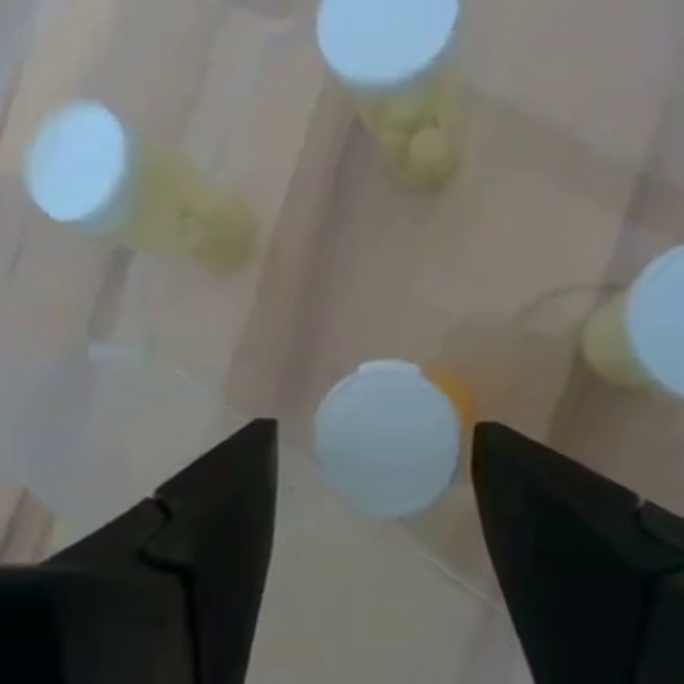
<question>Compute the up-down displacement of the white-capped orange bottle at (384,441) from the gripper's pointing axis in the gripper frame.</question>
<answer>up 0.2 cm</answer>
